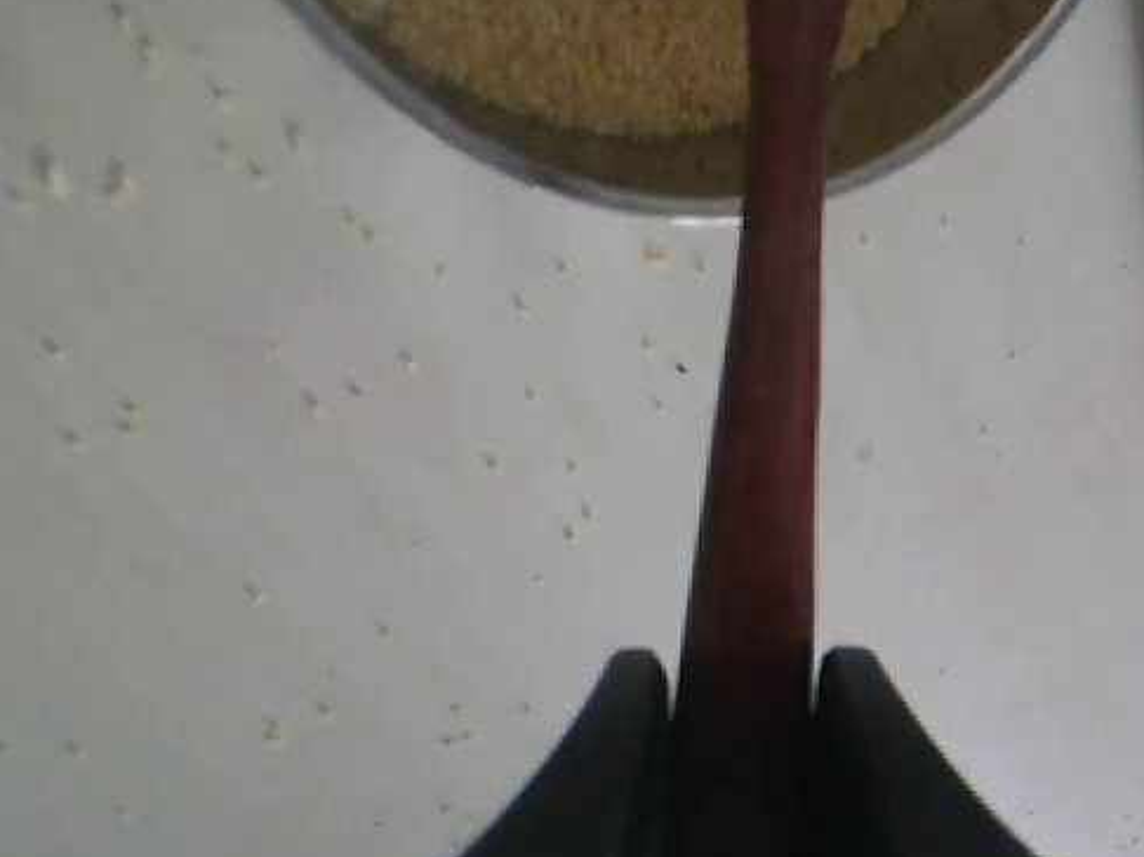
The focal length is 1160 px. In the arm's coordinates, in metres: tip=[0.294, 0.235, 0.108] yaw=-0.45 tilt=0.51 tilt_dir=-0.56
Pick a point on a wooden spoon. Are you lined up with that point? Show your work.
Wooden spoon: at (747, 639)
Where the gripper would land: (431, 374)
Offset right in the image ≈ -0.004 m
Offset up in the image ≈ 0.017 m, after correcting for the viewing angle (in raw pixels, the point is below the landing spot)
Image right, in the arm's axes = (cos(yaw), sin(yaw)) = (cos(-0.45), sin(-0.45)) = (0.900, -0.435)
Image up, in the arm's axes = (-sin(yaw), cos(yaw)) = (0.435, 0.900)
Move = offset right × image right + offset up × image up = -0.004 × (0.900, -0.435) + 0.017 × (0.435, 0.900) = (0.004, 0.017) m
New position = tip + move = (0.294, 0.235) + (0.004, 0.017) = (0.298, 0.252) m
Distance to move = √(0.004² + 0.017²) = 0.017 m
Lined up (within 0.02 m)? 0.017 < 0.02, so yes
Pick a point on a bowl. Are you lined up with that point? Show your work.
Bowl: at (973, 29)
Where the gripper would land: (431, 374)
Offset right in the image ≈ 0.070 m
Offset up in the image ≈ 0.063 m
Image right, in the arm's axes = (cos(yaw), sin(yaw)) = (cos(-0.45), sin(-0.45)) = (0.900, -0.435)
Image up, in the arm's axes = (-sin(yaw), cos(yaw)) = (0.435, 0.900)
Move = offset right × image right + offset up × image up = 0.070 × (0.900, -0.435) + 0.063 × (0.435, 0.900) = (0.090, 0.026) m
New position = tip + move = (0.294, 0.235) + (0.090, 0.026) = (0.384, 0.261) m
Distance to move = √(0.090² + 0.026²) = 0.094 m
Lined up (within 0.02 m)? 0.094 ≥ 0.02, so no
